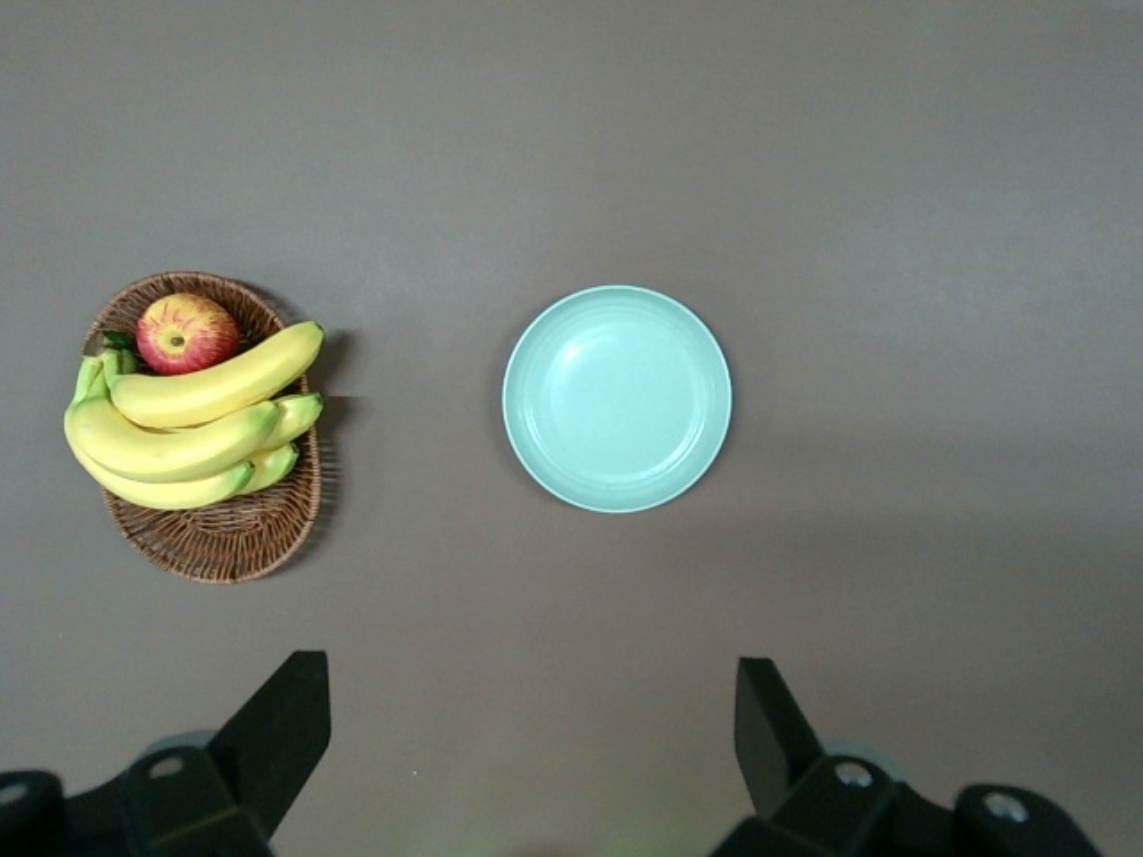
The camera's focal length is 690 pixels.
Prompt: To fill a windowsill from end to end, which would you need a greater number of, the pale mint-green plate seen at (617, 379) or the apple seen at (184, 334)?
Response: The apple.

Prompt: Which side border of the image, left or right, has less space between it and the apple seen at (184, 334)?
Response: Left.

Prompt: Should a claim that the pale mint-green plate seen at (617, 379) takes up more space than the apple seen at (184, 334) be corrected?
Response: No.

Prompt: Which half of the photo could you skip when looking for the apple seen at (184, 334), right or left?
Response: Right.

Prompt: If I poke the brown wicker basket seen at (243, 536) on its left side, will it slide toward the centre of the photo?
Response: Yes.

Prompt: Suppose the picture is rotated 270 degrees counterclockwise. Is the brown wicker basket seen at (243, 536) then in the bottom or top half?
Response: Top.

